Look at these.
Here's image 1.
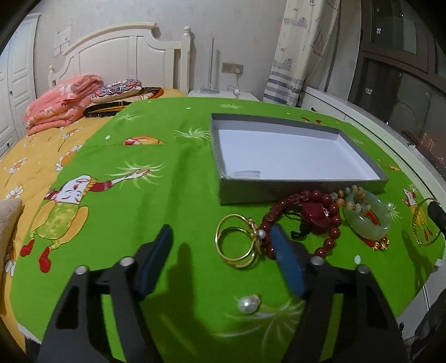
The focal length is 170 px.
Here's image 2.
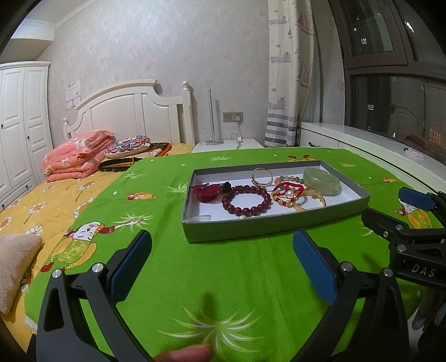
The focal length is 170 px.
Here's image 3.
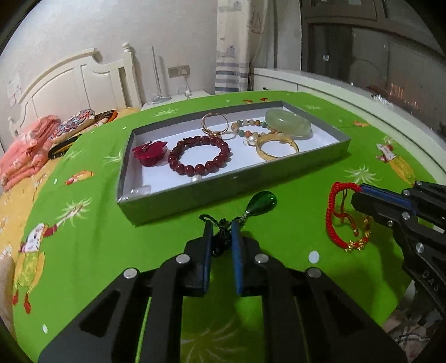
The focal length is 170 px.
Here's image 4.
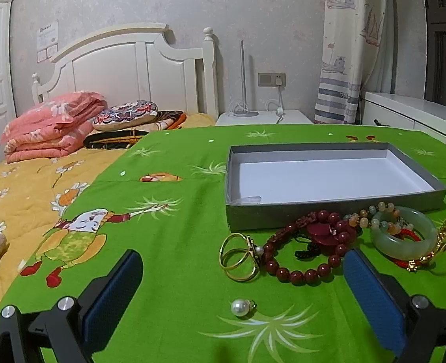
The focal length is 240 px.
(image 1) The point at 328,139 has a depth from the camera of 32.0 centimeters.
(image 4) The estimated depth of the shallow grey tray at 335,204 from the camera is 22.8 centimeters.
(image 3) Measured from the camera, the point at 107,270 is 10.9 centimeters away.
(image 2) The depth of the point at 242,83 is 129.6 centimeters.
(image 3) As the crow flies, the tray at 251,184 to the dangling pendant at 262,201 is 2.1 centimeters.
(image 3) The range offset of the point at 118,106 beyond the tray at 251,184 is 94.0 centimeters.
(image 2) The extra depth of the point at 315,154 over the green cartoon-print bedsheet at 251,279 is 33.8 centimeters.
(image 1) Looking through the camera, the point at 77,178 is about 17.5 centimeters away.
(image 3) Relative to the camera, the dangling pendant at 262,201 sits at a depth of 15.2 centimeters.
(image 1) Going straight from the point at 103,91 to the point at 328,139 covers 118.3 centimeters.
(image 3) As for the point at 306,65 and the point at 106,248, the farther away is the point at 306,65.
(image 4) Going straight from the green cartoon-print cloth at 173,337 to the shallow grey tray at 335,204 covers 19.3 centimeters.
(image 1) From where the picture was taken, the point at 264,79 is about 125.2 centimeters away.
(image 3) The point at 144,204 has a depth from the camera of 13.2 centimeters.
